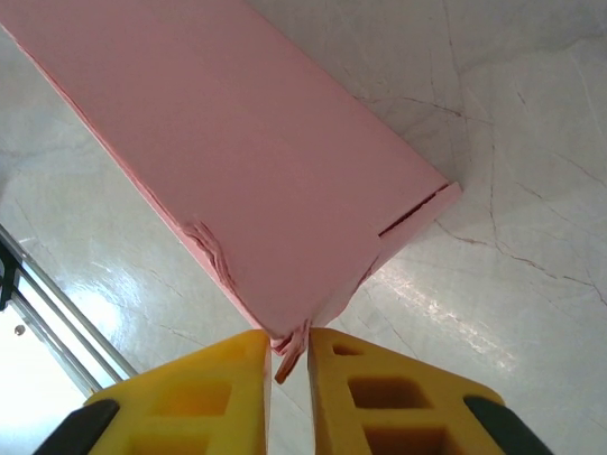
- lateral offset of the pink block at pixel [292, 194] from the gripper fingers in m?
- Right by 0.001 meters.
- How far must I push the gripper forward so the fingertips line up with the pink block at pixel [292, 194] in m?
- Roughly 0.024 meters.
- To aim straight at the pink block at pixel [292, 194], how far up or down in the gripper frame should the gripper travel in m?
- Up by 0.025 meters.
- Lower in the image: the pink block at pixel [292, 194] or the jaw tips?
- The jaw tips.
